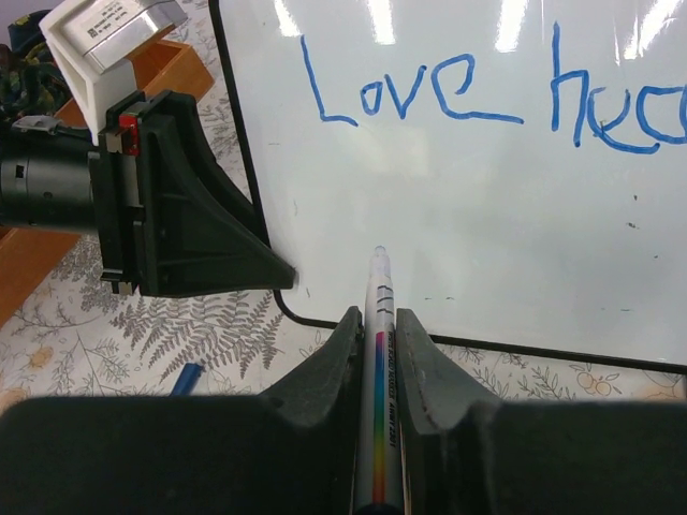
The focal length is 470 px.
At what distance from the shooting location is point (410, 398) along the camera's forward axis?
0.080m

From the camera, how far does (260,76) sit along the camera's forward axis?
0.241 meters

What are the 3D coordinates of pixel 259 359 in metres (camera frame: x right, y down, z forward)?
(-0.059, 0.073, 0.336)

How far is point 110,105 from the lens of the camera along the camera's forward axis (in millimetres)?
225

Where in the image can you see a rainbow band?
(379, 376)

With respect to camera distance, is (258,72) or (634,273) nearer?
(634,273)

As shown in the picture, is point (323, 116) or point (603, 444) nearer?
point (603, 444)

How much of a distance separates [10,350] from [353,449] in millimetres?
431

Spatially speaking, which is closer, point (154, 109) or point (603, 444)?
point (603, 444)

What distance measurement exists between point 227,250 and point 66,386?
8.32 inches

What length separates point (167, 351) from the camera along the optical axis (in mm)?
365

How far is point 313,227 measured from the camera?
0.270 m

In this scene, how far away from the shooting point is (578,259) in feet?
0.715

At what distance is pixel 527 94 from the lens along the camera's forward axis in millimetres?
191

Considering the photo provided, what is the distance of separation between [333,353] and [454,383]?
3.0cm

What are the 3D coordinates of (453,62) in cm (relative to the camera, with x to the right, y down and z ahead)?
(4.8, -8.4, 19.7)

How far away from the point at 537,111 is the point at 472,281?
0.307ft

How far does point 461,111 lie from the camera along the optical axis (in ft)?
0.670
